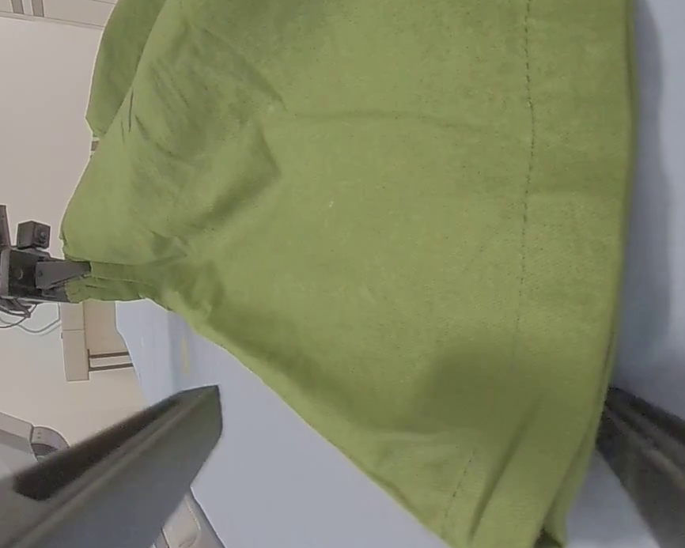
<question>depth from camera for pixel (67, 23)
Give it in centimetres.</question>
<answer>180.3</answer>
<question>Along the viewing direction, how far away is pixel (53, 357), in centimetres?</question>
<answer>279.3</answer>
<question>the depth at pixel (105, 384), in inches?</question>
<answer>120.1</answer>
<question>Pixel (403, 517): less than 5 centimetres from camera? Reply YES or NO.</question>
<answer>NO</answer>
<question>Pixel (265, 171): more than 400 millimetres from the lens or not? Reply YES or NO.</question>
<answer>NO</answer>
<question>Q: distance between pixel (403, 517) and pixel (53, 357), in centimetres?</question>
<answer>350.5</answer>
